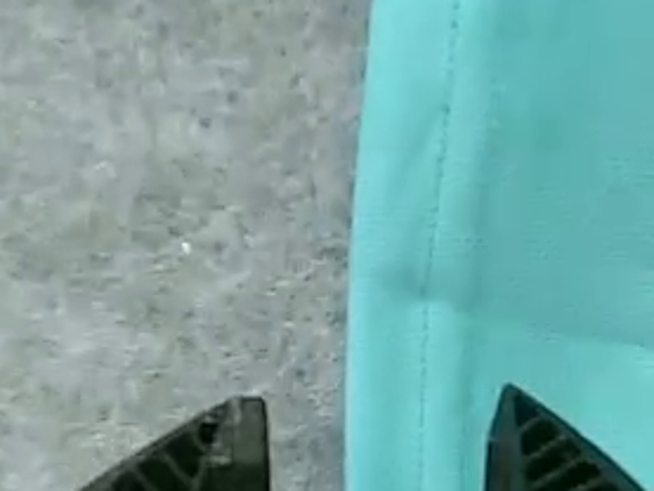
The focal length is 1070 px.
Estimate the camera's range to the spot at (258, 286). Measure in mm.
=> 166 millimetres
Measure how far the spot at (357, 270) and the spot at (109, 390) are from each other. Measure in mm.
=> 46 millimetres
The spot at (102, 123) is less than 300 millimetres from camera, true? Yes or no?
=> Yes
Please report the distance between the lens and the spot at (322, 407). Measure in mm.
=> 170 millimetres
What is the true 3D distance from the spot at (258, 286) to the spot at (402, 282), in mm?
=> 23 millimetres
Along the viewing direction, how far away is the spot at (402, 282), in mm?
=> 158 millimetres
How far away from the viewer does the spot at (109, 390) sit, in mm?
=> 171 millimetres
